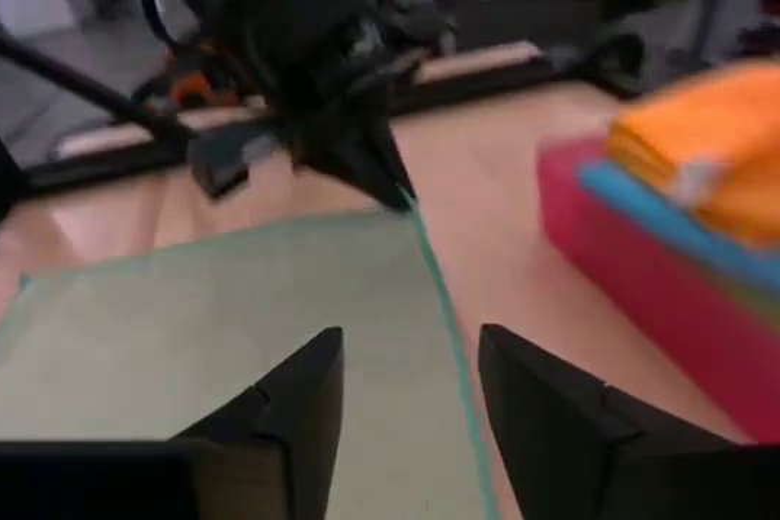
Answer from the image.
lateral and vertical fingertip move to the orange towel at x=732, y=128 ... Right: 180 mm, up: 37 mm.
the orange towel along-axis distance ahead of gripper ... 156 mm.
